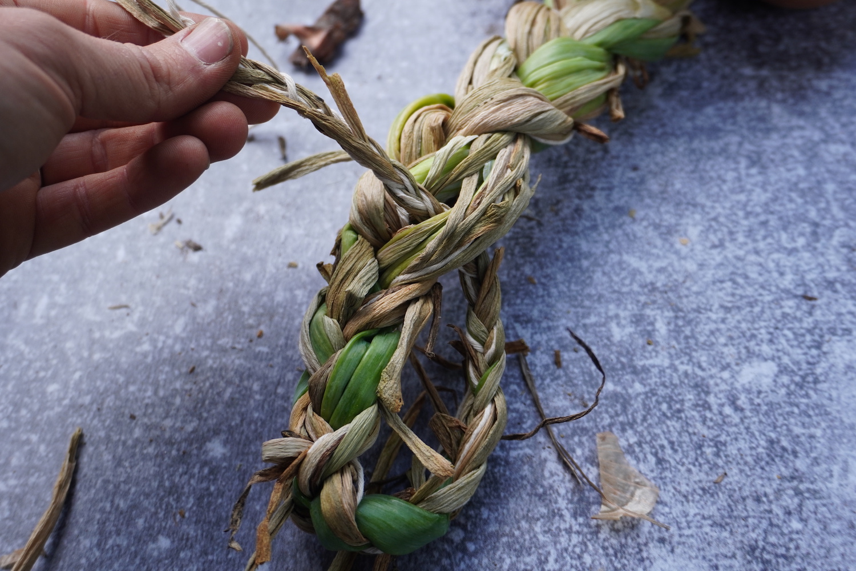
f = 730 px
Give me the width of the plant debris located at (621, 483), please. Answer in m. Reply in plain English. Best guess: 0.027 m.
